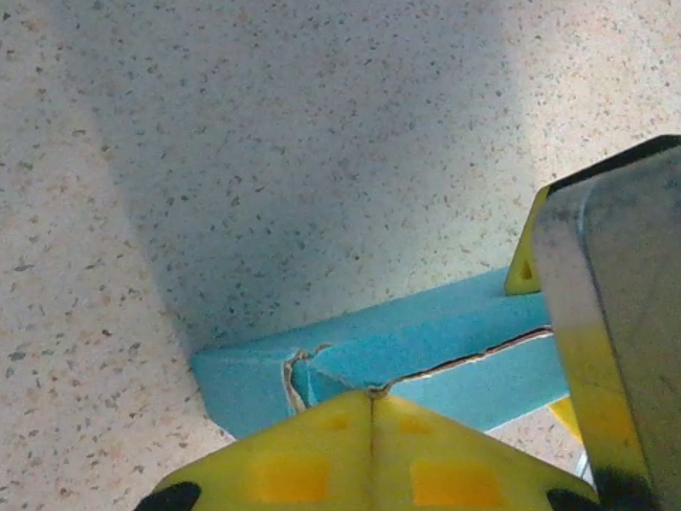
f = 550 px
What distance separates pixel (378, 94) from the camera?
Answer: ~11 inches
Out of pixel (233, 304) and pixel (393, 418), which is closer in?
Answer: pixel (393, 418)
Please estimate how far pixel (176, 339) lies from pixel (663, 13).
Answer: ~15 inches
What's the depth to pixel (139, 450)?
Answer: ~9 inches
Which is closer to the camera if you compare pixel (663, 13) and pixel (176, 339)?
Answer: pixel (176, 339)
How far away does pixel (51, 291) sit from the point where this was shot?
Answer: ~8 inches
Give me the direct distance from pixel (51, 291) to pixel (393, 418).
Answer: ~7 inches
